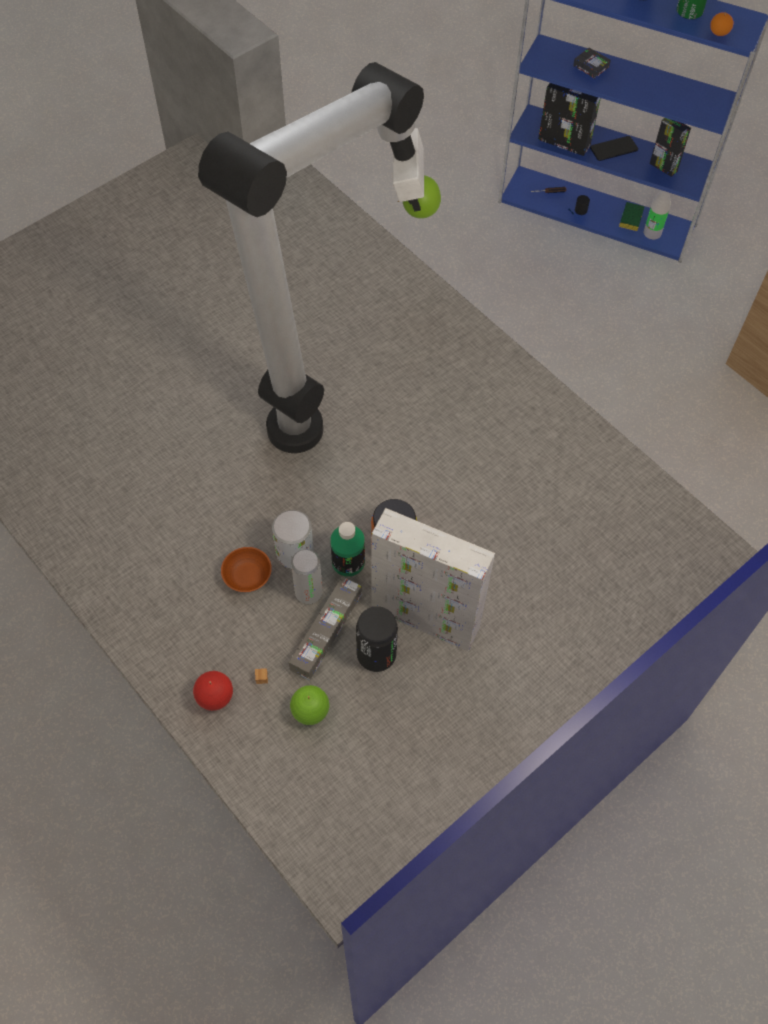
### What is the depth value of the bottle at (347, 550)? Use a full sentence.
The range from the camera to the bottle at (347, 550) is 208 centimetres.

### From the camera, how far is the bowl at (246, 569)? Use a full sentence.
In camera coordinates, the bowl at (246, 569) has a depth of 217 centimetres.

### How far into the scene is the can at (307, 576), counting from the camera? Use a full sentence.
Measured from the camera, the can at (307, 576) is 203 centimetres away.

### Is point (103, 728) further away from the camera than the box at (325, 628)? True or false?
True

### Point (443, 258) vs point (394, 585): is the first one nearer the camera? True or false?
False

